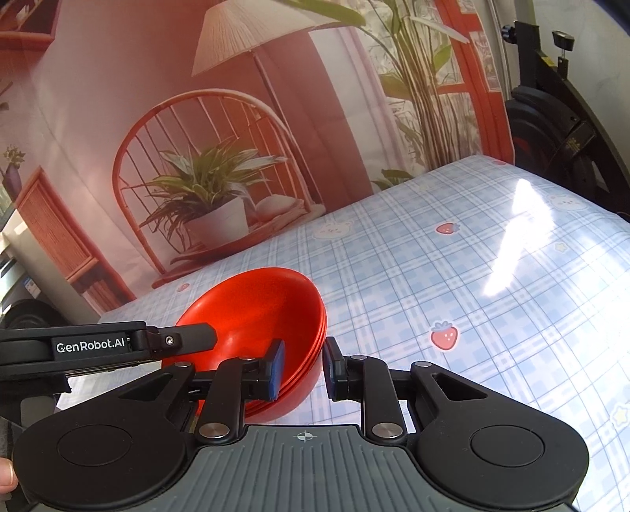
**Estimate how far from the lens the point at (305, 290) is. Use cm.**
It's 17.6 centimeters away.

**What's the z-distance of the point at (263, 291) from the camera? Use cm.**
Somewhere near 20.3 centimeters.

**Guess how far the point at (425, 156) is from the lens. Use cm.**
Roughly 56.4 centimeters from the viewpoint.

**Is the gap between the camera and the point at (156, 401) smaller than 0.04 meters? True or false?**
False

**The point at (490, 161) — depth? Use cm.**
Depth: 41.9 centimeters.

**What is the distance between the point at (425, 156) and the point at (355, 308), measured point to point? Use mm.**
My estimate is 445 millimeters.

